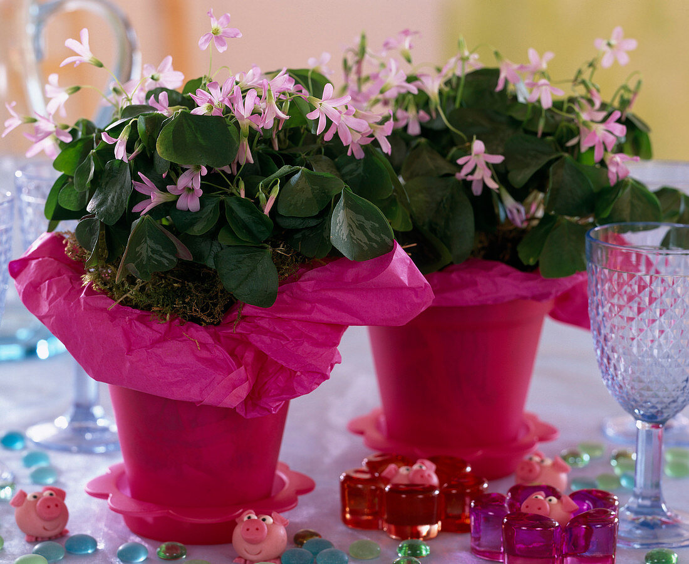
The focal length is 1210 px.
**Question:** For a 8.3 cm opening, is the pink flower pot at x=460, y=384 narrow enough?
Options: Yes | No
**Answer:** No

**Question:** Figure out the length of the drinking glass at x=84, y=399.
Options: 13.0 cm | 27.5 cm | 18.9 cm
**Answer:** 18.9 cm

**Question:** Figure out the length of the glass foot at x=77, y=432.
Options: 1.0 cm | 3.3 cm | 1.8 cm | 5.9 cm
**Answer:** 5.9 cm

